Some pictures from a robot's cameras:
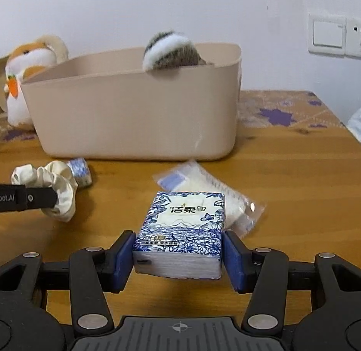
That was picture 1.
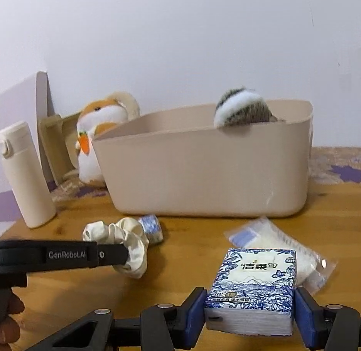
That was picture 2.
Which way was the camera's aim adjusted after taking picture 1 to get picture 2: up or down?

up

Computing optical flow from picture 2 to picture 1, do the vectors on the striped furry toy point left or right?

left

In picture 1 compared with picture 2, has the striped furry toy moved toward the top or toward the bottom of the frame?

toward the top

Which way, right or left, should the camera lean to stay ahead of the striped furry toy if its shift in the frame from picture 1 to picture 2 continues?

right

